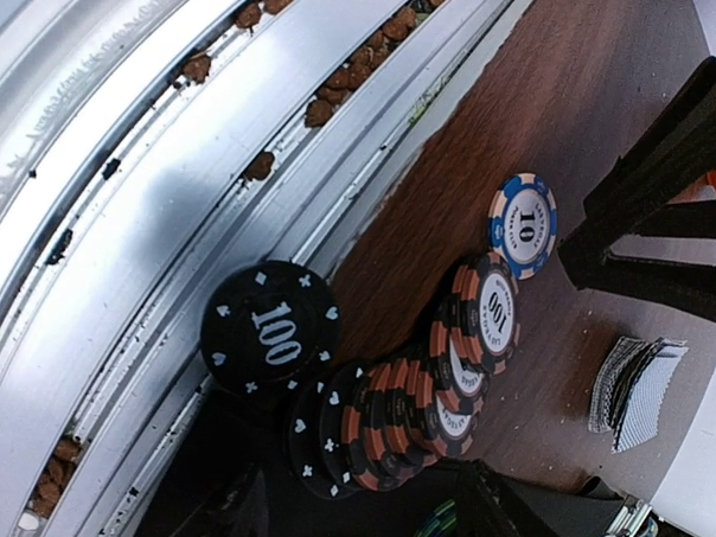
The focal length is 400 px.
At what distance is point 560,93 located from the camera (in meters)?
0.144

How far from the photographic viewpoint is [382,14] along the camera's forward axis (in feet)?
0.332

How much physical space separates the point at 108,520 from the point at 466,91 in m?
0.176

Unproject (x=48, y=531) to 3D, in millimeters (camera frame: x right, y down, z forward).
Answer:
(-94, 80, 78)

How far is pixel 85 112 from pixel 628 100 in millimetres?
244

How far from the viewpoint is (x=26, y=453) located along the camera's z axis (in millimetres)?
74

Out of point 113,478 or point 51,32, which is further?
point 113,478

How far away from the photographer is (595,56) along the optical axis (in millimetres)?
155

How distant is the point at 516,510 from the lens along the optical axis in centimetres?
6.6

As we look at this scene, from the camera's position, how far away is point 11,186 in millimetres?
64

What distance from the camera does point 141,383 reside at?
89mm

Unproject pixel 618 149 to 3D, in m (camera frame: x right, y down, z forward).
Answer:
(0.136, -0.062, 0.175)

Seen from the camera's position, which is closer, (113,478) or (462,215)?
(113,478)

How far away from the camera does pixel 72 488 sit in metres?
0.082

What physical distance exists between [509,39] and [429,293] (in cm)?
9.8

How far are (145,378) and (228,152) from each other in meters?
0.060

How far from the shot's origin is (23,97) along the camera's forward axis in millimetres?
61

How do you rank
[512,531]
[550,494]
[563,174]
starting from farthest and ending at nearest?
[550,494] → [563,174] → [512,531]

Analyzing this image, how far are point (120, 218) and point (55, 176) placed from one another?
19mm

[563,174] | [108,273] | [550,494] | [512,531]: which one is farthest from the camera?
[550,494]

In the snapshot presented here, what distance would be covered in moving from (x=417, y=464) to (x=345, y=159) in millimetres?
90

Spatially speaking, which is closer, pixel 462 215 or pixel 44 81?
pixel 44 81

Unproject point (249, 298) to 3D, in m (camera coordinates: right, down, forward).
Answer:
(-0.026, 0.007, 0.096)
